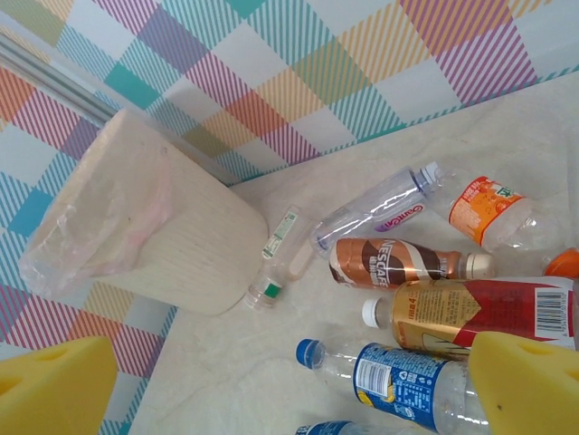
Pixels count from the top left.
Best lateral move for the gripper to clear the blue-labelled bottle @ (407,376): left.
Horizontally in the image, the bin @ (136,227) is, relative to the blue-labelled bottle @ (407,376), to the left.
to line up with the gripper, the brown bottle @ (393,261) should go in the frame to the left.
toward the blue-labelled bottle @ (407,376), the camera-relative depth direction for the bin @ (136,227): closer
